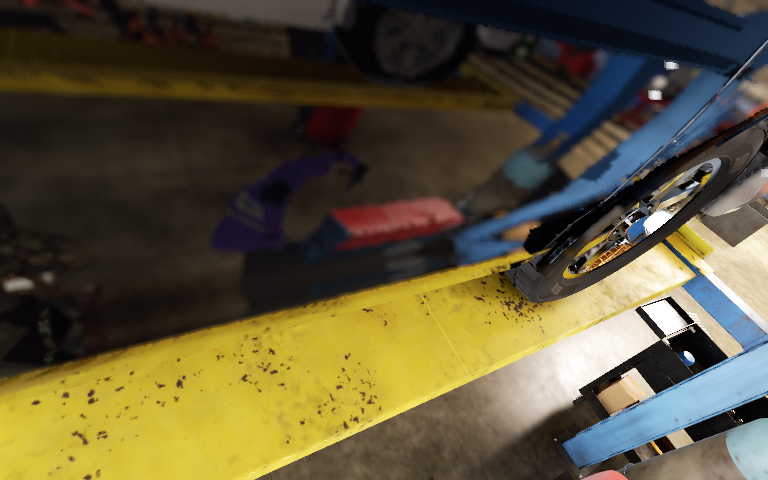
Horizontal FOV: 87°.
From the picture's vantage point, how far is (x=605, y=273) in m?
1.358

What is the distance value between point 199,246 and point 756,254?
7.178 m

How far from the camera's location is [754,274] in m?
4.947

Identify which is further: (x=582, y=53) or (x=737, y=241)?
(x=737, y=241)

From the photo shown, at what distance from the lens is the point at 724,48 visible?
0.464 m

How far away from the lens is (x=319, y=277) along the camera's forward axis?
1.597 feet

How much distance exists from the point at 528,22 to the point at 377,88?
4.99 inches

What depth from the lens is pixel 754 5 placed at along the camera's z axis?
1.398 feet

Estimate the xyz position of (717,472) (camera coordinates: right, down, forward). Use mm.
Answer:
(1217, 848, 1466)

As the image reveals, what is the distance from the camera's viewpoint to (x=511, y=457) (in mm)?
2347

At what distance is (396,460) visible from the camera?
2127mm

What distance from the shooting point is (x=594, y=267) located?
51.48 inches

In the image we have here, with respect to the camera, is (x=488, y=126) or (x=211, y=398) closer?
(x=488, y=126)

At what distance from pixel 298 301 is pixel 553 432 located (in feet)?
8.576

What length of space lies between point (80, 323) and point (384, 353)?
0.749 meters

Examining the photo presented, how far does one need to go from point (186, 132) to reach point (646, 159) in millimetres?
649

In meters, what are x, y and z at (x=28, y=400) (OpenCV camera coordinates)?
(-0.639, 0.289, 0.722)

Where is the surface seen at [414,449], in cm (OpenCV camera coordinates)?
(16.7, 114.5, 219.6)

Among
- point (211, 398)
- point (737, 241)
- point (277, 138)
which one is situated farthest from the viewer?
point (737, 241)

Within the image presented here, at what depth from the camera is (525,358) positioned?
2876 millimetres

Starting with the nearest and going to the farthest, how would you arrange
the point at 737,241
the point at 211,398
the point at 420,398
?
the point at 211,398
the point at 420,398
the point at 737,241

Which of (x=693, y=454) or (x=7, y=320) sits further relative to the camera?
(x=693, y=454)

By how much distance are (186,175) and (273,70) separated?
0.092 meters
